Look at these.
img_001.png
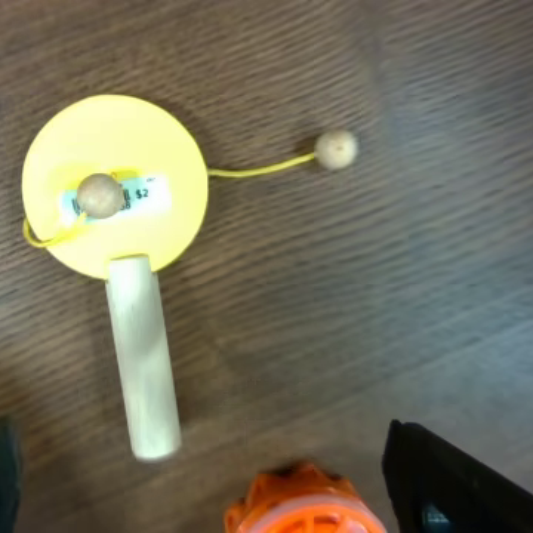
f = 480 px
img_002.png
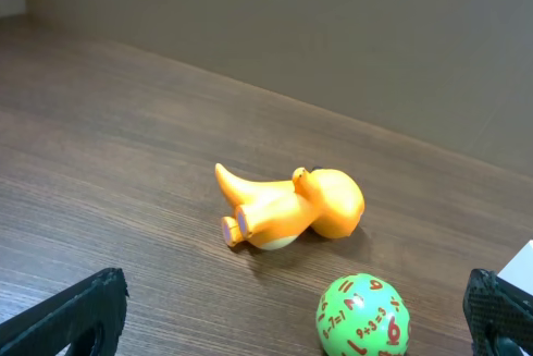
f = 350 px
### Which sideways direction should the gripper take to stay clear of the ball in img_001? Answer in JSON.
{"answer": "right"}

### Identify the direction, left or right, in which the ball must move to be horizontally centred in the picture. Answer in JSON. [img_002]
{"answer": "left"}

